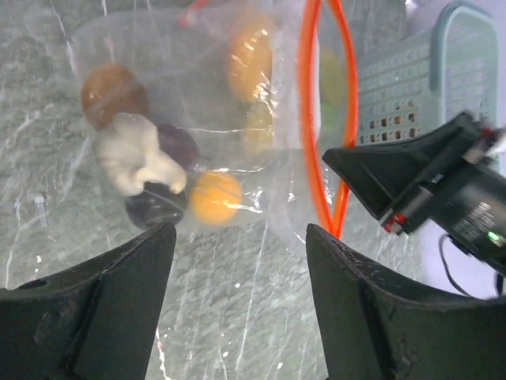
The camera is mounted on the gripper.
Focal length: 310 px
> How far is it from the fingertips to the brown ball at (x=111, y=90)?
About 24.9cm from the brown ball at (x=111, y=90).
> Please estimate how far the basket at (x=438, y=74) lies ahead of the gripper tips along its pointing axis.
About 29.4cm along the axis.
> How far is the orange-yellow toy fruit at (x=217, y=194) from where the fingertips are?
Around 20.9cm, I'd say.
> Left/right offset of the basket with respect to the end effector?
My estimate is 23.7cm to the right.
